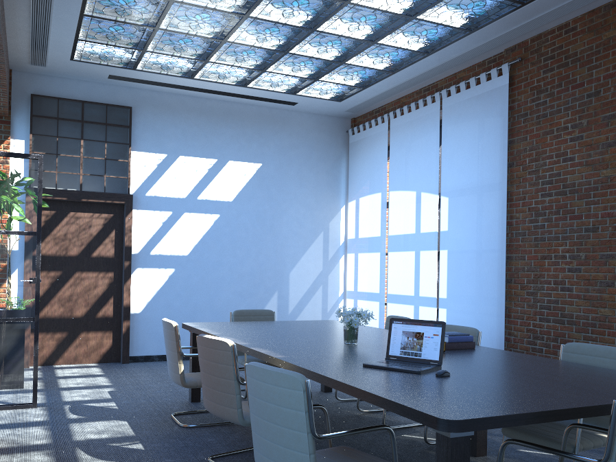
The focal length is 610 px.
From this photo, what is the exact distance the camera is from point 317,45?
7235 mm

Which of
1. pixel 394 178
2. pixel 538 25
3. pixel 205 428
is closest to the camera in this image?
pixel 205 428

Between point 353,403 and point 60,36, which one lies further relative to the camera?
point 60,36

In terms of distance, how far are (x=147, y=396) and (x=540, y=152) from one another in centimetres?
498

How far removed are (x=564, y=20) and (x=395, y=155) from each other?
10.4 ft

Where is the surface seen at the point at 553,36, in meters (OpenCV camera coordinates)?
(2.59, -2.04, 6.51)

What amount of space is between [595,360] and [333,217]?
6.55 m

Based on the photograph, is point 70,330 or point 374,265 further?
point 374,265

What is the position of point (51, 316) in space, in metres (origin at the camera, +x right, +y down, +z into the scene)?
(-3.56, 1.19, 8.43)

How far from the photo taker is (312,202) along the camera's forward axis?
10.1 m

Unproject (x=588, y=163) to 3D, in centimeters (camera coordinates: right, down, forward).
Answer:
(276, -66, 598)

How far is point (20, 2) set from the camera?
6226 millimetres

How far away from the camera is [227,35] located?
697 centimetres

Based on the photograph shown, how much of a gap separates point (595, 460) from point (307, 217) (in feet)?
25.8

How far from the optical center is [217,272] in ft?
30.8

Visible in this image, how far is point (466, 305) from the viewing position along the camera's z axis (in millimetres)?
7392

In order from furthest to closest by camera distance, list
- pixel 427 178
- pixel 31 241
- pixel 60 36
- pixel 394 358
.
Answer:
pixel 427 178 > pixel 60 36 > pixel 31 241 > pixel 394 358

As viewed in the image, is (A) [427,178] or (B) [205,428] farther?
(A) [427,178]

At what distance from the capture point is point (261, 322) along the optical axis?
6625mm

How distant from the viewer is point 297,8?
625cm

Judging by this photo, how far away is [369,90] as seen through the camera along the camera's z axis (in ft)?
29.2

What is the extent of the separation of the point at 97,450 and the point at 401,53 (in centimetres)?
549

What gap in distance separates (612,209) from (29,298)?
5632 mm
